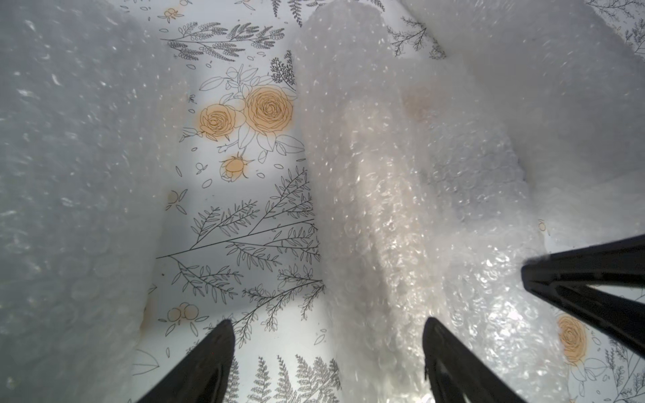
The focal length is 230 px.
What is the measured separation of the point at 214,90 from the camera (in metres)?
0.186

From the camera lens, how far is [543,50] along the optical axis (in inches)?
6.43

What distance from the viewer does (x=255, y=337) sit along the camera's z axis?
160 millimetres

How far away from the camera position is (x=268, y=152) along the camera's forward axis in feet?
0.606

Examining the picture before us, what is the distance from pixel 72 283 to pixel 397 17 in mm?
307

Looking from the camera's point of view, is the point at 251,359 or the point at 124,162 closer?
the point at 124,162

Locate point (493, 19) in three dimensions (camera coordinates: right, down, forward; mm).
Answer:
(130, -132, 175)

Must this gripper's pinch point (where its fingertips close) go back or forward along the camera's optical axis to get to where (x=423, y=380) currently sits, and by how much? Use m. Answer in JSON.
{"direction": "forward", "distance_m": 0.018}

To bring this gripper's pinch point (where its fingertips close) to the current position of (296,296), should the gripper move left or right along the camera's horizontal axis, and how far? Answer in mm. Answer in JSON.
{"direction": "left", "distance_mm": 22}

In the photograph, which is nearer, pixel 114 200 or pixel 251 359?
pixel 114 200

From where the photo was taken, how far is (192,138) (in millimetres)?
176

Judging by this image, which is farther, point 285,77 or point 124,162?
point 285,77

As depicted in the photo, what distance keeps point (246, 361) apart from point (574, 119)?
283 mm

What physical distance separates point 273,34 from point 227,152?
0.369ft

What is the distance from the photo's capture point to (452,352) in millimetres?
72

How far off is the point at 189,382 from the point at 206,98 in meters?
0.181

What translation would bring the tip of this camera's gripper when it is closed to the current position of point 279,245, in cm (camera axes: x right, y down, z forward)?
(-3.5, -1.8, 7.8)

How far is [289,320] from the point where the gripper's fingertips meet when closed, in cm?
8.2

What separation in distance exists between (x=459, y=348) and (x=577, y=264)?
9.2 centimetres

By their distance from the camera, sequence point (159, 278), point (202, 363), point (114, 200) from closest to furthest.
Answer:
point (202, 363)
point (114, 200)
point (159, 278)

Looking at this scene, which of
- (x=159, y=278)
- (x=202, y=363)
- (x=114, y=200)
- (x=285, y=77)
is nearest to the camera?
(x=202, y=363)

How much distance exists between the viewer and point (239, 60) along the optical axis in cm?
19.4

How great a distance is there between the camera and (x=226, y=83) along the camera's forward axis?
18.8cm

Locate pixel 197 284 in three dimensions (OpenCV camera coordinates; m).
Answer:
(-0.090, 0.055, 0.159)

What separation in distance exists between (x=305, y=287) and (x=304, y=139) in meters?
0.105

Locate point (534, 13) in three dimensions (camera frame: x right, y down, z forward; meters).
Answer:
(0.151, -0.127, 0.164)

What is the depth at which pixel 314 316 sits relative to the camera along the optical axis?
169 mm
